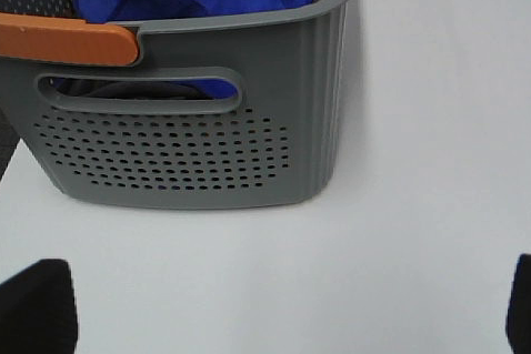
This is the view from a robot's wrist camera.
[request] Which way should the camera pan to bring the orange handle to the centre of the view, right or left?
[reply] left
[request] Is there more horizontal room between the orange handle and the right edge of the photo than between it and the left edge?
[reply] yes
